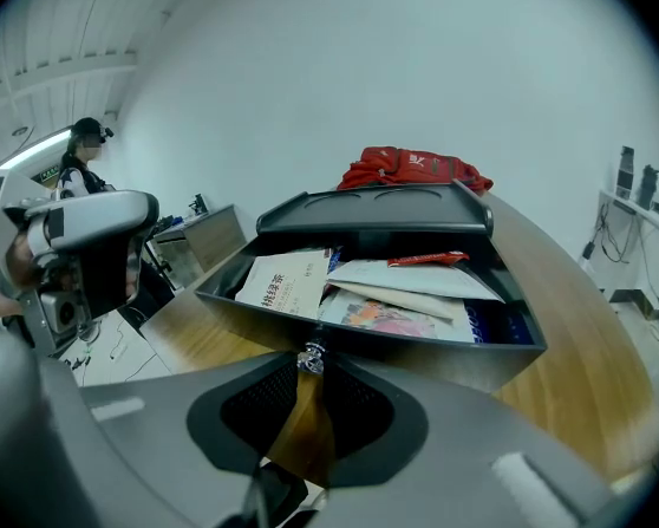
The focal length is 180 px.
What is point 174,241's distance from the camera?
107.7 cm

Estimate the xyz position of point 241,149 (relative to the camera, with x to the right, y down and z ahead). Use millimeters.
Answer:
(-580, -785, 1008)

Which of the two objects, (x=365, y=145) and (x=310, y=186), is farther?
(x=310, y=186)

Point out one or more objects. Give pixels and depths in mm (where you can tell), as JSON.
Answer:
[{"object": "drawer", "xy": [429, 351]}, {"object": "small metal knob", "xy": [312, 356]}, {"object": "box", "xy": [377, 213], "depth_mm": 175}]

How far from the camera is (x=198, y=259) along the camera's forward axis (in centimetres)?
107.9

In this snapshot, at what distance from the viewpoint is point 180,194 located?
1.473 m

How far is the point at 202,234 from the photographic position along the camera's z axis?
1092mm

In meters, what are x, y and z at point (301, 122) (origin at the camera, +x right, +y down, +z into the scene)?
(-0.135, -0.766, 0.812)

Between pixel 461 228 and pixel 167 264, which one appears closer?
pixel 461 228

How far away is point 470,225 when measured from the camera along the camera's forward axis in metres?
0.135

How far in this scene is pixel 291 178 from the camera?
1.028 m

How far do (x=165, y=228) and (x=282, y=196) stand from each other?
1.710 meters

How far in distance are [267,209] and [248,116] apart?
640mm

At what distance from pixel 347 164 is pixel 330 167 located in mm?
100

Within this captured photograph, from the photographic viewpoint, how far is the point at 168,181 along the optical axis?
1431mm

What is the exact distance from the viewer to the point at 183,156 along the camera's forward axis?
118.5cm

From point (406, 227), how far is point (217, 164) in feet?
5.062

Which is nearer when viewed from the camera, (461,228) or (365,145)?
(461,228)
